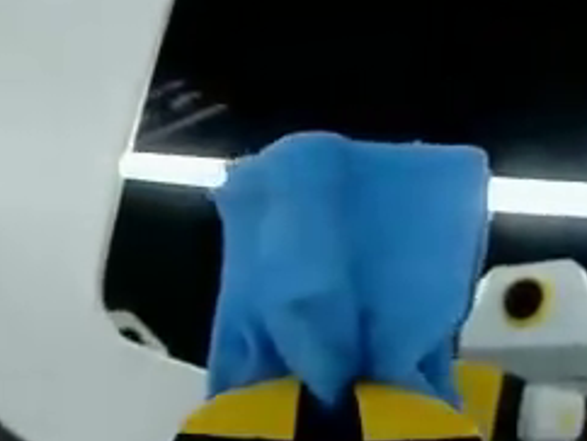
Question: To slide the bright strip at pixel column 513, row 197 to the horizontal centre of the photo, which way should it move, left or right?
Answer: Left.

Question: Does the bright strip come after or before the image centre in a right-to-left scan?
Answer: Before.

